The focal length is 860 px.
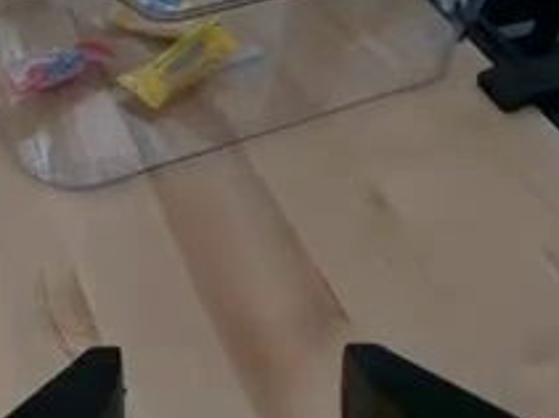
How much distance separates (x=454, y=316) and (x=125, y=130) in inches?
6.14

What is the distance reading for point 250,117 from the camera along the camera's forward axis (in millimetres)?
389

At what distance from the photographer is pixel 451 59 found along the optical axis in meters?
0.46

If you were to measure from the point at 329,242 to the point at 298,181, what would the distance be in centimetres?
3.7

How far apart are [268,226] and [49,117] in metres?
0.10

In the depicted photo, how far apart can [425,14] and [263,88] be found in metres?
0.08

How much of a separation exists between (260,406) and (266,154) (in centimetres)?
12.9

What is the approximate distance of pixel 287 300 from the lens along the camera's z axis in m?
0.34

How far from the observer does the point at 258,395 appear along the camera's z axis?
30.3 cm

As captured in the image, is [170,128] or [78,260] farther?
[170,128]

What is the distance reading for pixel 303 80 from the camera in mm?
383

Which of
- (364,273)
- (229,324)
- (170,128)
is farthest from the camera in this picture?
(170,128)

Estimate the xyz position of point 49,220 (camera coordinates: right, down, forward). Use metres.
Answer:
(-0.096, 0.005, 0.345)

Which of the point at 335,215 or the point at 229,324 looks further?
the point at 335,215

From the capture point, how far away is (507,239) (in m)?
0.38

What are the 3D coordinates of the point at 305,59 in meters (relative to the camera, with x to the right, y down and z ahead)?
(0.009, -0.063, 0.373)

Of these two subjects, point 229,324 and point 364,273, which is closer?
point 229,324

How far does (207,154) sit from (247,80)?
0.04 meters

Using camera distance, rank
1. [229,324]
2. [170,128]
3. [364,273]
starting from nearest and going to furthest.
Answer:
1. [229,324]
2. [364,273]
3. [170,128]

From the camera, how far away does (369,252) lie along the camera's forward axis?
35.9 centimetres

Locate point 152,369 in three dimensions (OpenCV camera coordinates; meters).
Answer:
(-0.046, 0.057, 0.304)

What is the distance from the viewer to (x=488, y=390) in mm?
321

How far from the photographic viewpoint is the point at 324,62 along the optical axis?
381mm
